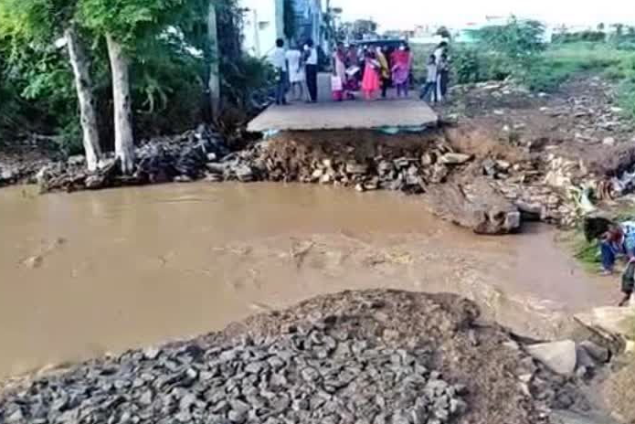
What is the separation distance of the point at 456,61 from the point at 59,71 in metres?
12.7

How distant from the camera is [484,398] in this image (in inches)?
234

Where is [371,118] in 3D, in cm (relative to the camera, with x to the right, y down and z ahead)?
(108, -188, 1547)

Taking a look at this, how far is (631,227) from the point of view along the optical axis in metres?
8.98

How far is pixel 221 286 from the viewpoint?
404 inches

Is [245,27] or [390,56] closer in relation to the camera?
[390,56]

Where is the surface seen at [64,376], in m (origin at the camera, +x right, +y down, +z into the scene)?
(-2.23, 1.44, 6.78)

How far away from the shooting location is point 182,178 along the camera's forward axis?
16.7 meters

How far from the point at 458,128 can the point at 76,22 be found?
8.00m

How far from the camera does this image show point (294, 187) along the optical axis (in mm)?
15977

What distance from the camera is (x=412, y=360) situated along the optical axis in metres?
6.38

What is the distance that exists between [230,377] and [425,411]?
61.7 inches

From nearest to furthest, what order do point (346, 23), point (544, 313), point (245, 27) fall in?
point (544, 313)
point (245, 27)
point (346, 23)

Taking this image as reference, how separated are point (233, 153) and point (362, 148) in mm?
3425

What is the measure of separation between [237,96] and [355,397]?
14883mm

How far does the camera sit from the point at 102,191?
1579 cm

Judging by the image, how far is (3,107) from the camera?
18.6 meters

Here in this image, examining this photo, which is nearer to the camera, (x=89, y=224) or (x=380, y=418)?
(x=380, y=418)

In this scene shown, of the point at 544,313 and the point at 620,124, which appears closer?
the point at 544,313

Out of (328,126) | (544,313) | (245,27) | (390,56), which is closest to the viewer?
(544,313)

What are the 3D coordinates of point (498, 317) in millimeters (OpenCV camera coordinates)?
(2135, 1245, 9124)

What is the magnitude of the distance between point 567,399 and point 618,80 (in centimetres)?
1940

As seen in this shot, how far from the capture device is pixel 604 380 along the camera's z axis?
6578 mm
